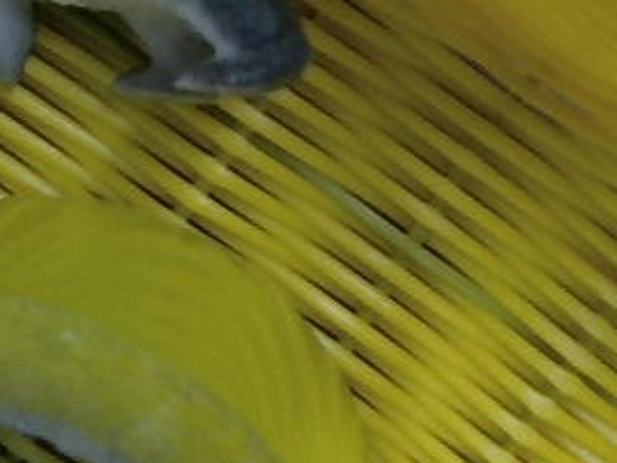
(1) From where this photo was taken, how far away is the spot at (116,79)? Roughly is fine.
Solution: I'd say 7 in.
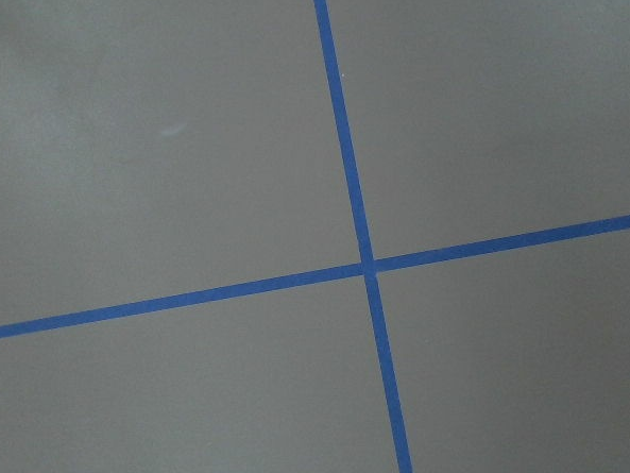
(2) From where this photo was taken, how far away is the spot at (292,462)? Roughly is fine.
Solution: I'd say 16 in.
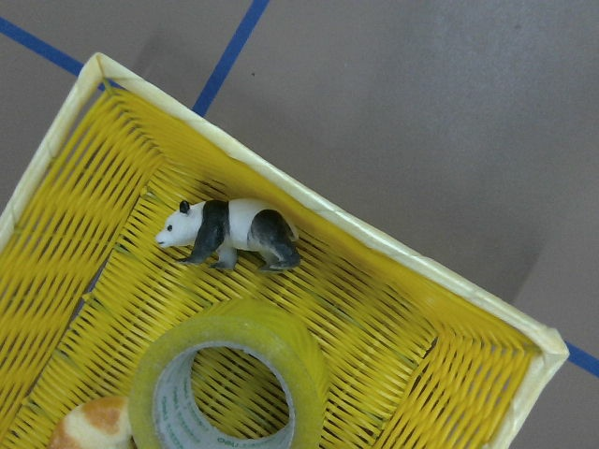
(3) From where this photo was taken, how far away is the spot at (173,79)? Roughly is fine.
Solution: I'd say 12 in.
